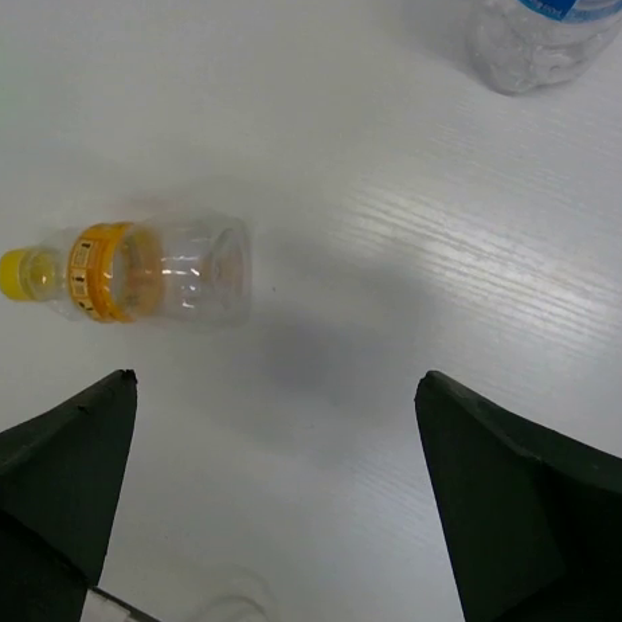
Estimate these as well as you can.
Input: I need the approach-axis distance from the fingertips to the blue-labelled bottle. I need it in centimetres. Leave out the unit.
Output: 14.8
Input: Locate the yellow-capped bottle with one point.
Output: x=135, y=273
